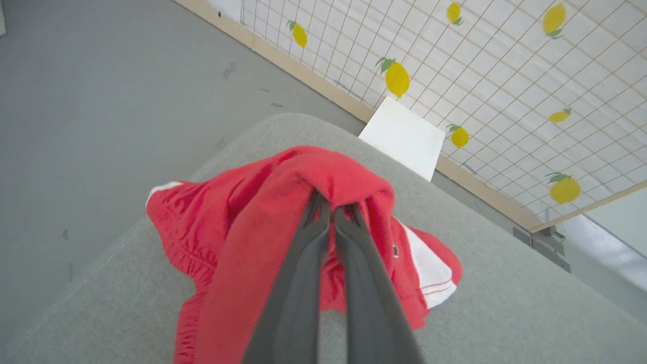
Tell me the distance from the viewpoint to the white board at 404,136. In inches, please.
27.1 inches
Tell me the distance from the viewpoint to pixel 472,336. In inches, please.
8.7 inches
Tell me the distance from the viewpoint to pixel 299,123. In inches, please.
13.4 inches
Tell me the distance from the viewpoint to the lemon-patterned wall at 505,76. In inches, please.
22.7 inches
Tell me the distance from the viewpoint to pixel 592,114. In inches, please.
21.0 inches
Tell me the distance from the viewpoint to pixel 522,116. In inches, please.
24.2 inches
